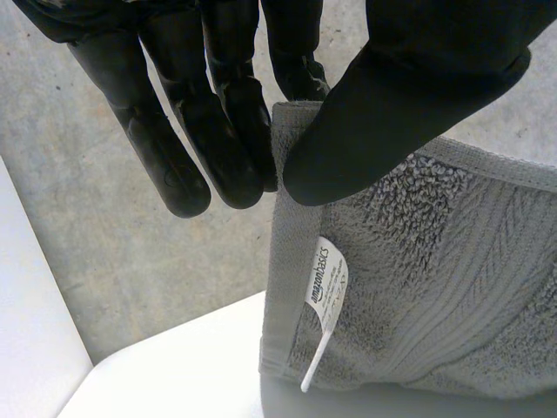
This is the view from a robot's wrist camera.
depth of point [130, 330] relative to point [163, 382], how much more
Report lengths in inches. 6.0
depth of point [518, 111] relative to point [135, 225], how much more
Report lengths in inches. 5.2
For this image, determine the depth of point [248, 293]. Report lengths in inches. 25.8
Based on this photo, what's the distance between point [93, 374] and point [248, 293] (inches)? 11.3
